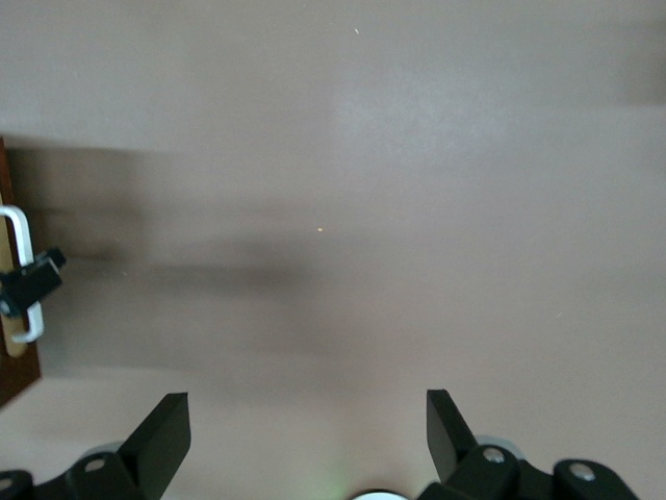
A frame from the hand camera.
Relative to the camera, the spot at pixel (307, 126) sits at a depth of 566 mm.
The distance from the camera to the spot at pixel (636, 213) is 571 mm.
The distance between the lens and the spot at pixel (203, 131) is 574 mm.
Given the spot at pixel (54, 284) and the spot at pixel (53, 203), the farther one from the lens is the spot at pixel (53, 203).
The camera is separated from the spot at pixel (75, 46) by 555 mm.
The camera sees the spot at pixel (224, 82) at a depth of 557 mm.
